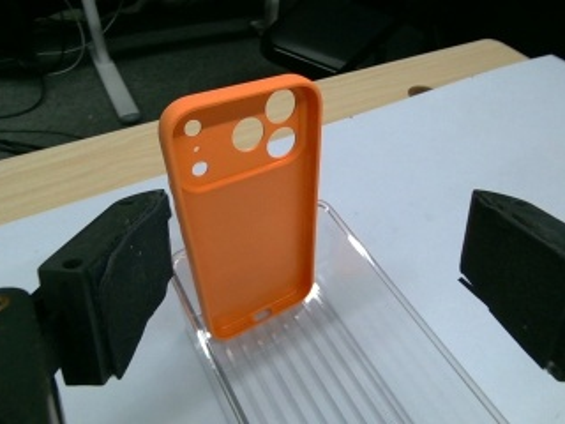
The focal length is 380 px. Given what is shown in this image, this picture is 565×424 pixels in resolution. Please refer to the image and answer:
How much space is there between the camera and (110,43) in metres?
1.609

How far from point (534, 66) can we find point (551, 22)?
0.318 metres

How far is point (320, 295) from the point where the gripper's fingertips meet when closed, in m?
0.169

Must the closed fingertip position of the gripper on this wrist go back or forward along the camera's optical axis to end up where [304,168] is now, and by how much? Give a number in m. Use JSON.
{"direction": "forward", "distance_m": 0.093}

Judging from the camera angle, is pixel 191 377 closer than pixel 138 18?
Yes

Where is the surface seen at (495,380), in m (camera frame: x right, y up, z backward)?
(0.139, -0.110, -0.244)

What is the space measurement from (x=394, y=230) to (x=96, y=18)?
1.456m

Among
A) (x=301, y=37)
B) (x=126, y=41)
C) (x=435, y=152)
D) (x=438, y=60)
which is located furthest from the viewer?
(x=126, y=41)

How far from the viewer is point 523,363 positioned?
25.3 cm

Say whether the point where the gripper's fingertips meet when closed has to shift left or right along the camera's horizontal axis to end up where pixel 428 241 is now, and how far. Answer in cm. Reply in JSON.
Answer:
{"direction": "right", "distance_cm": 10.7}

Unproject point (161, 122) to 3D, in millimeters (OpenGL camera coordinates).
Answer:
(-47, 35, -150)

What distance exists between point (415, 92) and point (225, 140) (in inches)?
15.49

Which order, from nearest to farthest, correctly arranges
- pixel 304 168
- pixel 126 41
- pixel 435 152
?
pixel 304 168
pixel 435 152
pixel 126 41

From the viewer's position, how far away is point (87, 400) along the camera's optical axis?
0.706ft

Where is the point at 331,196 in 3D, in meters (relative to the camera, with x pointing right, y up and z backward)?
(0.042, 0.013, -0.333)

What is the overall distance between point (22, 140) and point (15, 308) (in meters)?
1.417

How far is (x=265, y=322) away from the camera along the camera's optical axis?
253 millimetres

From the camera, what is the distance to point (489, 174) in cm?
37.4

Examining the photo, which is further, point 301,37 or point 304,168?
point 301,37

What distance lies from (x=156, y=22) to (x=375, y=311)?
1882mm

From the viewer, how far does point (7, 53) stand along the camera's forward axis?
1353 mm

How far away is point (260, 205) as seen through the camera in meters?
0.203

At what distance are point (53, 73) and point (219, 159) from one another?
160.1cm

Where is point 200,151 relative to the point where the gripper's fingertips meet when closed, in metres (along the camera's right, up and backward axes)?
(-0.049, 0.029, -0.060)

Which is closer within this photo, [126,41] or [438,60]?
[438,60]

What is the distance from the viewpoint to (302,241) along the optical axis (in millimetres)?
235

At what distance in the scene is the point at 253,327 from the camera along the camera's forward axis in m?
0.250
